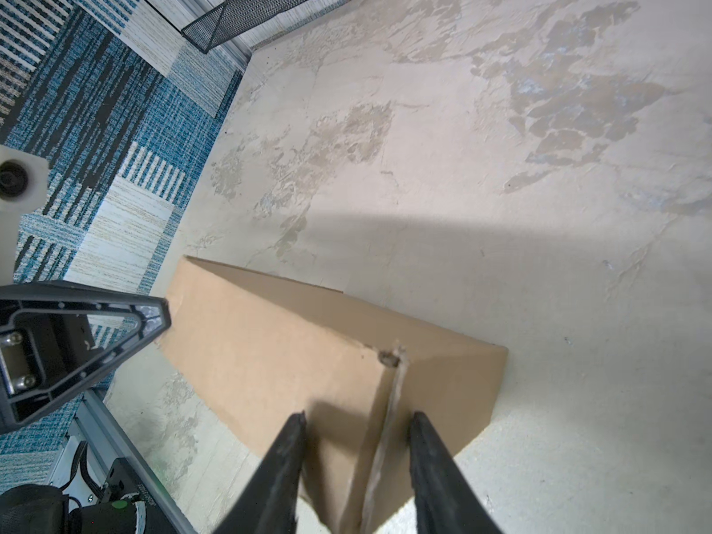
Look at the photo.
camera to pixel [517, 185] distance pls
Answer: ~0.243 meters
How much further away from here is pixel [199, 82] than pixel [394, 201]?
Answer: ~0.348 meters
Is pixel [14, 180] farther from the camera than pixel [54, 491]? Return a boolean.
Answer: false
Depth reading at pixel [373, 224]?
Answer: ~0.313 meters
